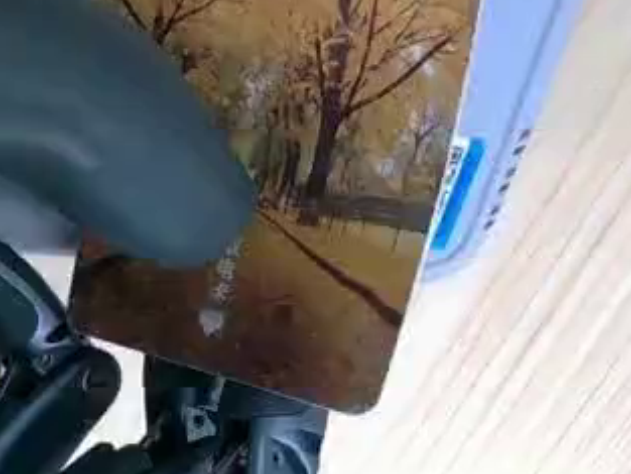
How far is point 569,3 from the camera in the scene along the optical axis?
0.201 meters

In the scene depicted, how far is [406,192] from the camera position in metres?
0.120

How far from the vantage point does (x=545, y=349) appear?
25.7 centimetres

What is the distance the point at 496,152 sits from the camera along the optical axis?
8.57 inches

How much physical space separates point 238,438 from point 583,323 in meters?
0.153

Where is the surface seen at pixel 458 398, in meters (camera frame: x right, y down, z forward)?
(0.042, 0.048, 0.259)

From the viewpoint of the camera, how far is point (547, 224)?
23.3cm

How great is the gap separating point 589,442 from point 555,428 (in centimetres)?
1.6

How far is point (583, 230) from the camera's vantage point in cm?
23.7

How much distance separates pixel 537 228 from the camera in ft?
0.765

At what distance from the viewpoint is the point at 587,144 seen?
0.732ft

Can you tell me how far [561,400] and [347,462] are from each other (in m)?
0.068

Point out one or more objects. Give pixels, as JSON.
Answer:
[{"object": "card", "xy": [279, 103]}, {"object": "sensor", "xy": [541, 23]}]

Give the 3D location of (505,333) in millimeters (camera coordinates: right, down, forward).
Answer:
(53, 28, 249)
